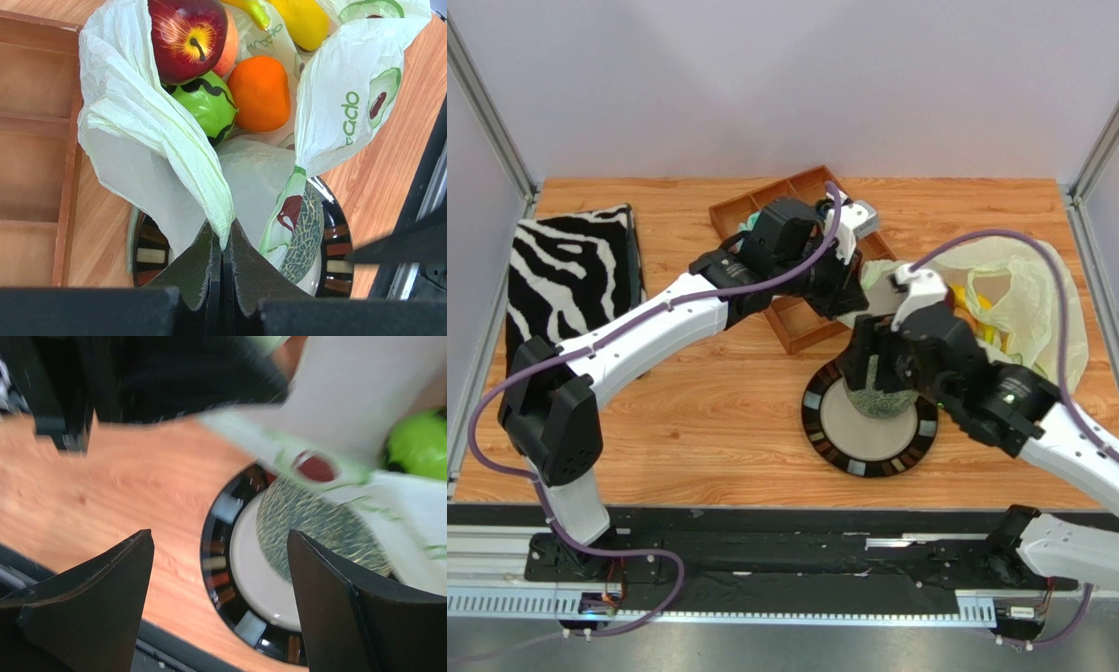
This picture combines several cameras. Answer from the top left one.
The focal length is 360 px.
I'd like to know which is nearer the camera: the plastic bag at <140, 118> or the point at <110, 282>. plastic bag at <140, 118>
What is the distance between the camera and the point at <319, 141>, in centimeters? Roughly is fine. 20
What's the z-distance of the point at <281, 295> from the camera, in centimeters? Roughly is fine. 8
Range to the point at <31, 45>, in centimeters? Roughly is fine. 34
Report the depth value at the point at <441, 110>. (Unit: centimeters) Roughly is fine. 49
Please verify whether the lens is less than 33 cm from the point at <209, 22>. Yes
